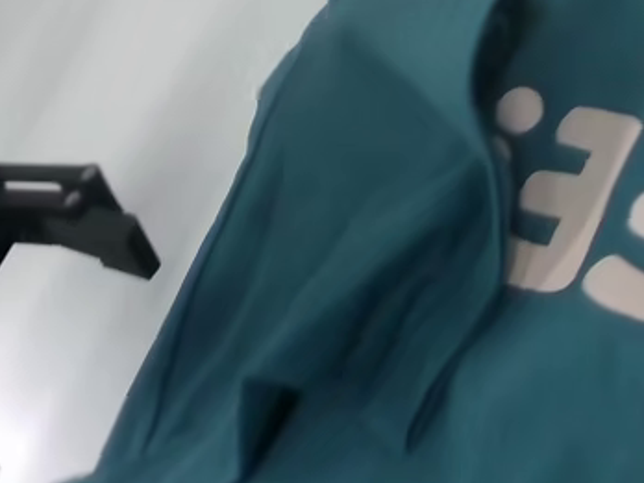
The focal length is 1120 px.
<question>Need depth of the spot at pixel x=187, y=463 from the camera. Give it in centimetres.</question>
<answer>About 37.5 centimetres from the camera.</answer>
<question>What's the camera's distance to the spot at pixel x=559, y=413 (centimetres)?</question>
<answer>It's about 28.5 centimetres away.</answer>
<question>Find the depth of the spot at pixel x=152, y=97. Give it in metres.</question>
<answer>The depth is 0.544 metres.</answer>
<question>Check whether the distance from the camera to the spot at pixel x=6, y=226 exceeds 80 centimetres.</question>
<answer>no</answer>
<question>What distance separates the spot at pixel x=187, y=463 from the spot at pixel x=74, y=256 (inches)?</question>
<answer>Roughly 7.4 inches in a straight line.</answer>
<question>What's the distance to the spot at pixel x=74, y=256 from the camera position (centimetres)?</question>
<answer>Depth: 53.4 centimetres.</answer>
